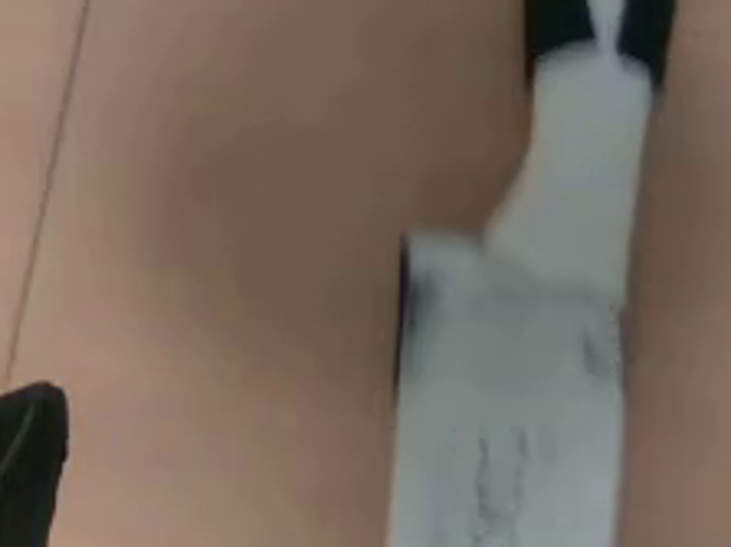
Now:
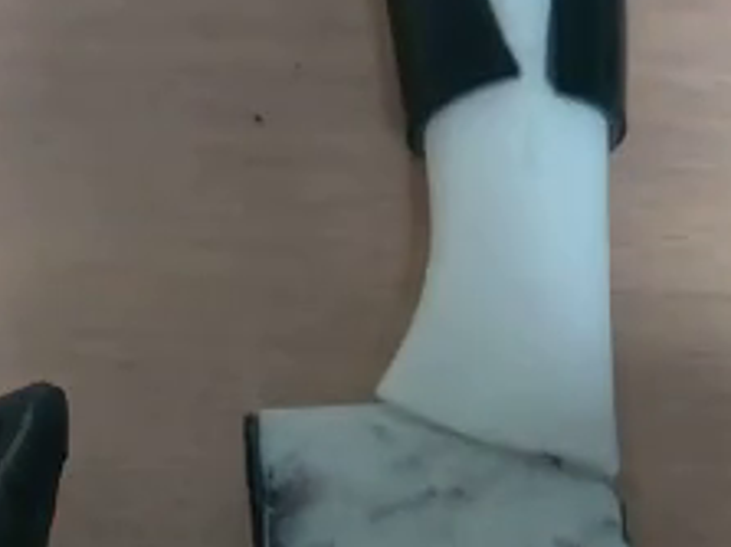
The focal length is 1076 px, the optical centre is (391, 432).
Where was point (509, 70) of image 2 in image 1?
[593, 37]
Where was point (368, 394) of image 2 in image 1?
[479, 230]
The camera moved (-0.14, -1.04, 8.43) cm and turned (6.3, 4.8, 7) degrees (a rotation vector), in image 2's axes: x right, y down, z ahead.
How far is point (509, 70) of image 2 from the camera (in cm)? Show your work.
In image 1: (593, 37)
Lens distortion: small
Corrected for the turn = (593, 37) rotated by (-6.3, -4.8, -7) degrees = (456, 155)
Shift in y = 155 − 70 = 85 px
Pixels from centre = 155 − 432 = -277 px
Depth = (focal length × move down − pixels from centre × move ahead) / shift = (1076 × (-1.04) − (-277) × 8.43) / 85 = (-1119.04 − (-2335.11)) / 85 = 1216.07 / 85 = 14.3 cm
